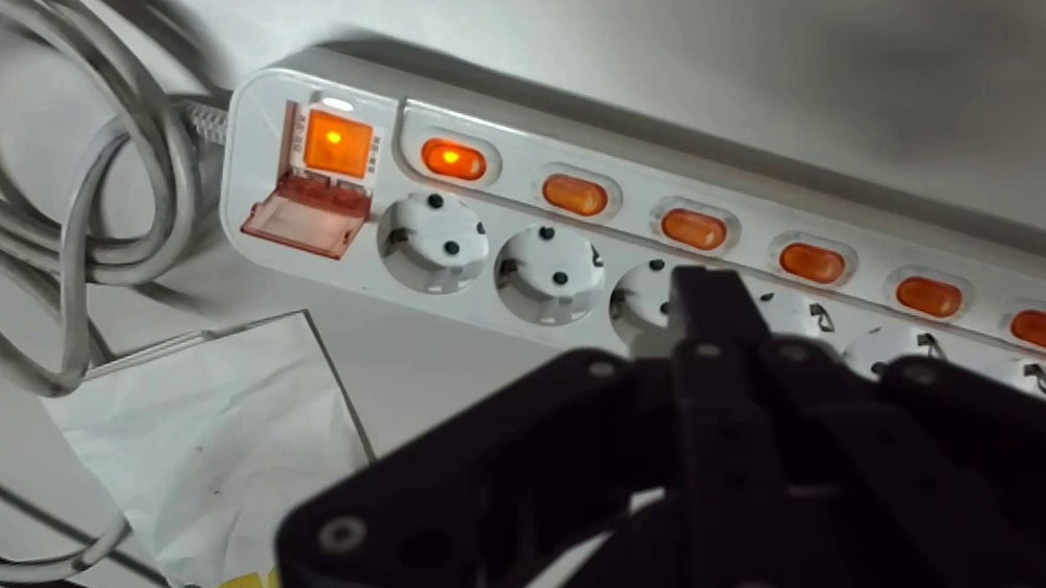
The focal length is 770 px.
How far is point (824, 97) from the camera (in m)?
0.277
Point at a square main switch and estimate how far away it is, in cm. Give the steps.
Position in the image: (337, 143)
Endpoints: (306, 138), (369, 152)
Span in the image = √((369 − 306)² + (152 − 138)²) = 65 px
True span ≈ 2.2 cm
Depth = focal length × true span ÷ span in the image = 770 × 2.2 ÷ 65 = 26.1 cm
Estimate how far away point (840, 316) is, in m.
0.268
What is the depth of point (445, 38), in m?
0.278
